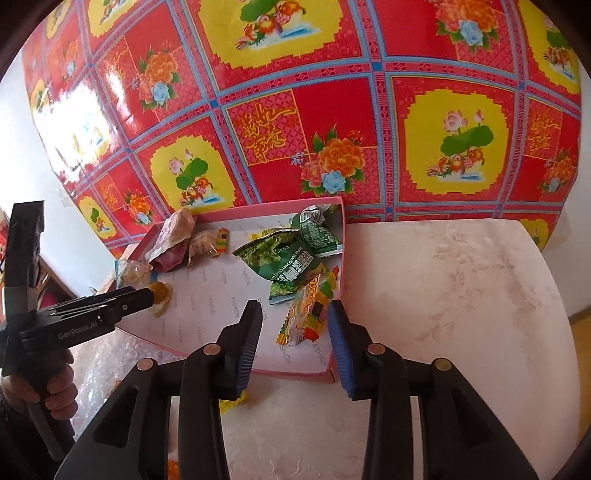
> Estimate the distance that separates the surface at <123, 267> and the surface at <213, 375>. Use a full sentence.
The direct distance between the surface at <123, 267> and the surface at <213, 375> works out to 0.251 meters.
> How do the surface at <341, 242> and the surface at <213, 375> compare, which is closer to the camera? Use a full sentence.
Between the surface at <341, 242> and the surface at <213, 375>, the one more in the foreground is the surface at <213, 375>.
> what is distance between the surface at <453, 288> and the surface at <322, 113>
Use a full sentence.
Taking depth into account, the surface at <453, 288> and the surface at <322, 113> are 0.181 meters apart.
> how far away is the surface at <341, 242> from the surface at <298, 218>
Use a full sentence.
The segment joining the surface at <298, 218> and the surface at <341, 242> has a length of 0.046 meters.
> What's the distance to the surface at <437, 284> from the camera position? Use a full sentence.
The distance from the camera to the surface at <437, 284> is 0.156 meters.
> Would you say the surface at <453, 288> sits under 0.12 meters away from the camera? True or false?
false
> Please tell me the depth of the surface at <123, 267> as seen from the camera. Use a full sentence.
The surface at <123, 267> lies at roughly 0.226 meters from the camera.
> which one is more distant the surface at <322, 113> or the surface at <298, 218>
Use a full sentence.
In terms of distance to the camera, between the surface at <322, 113> and the surface at <298, 218> the larger belongs to the surface at <298, 218>.
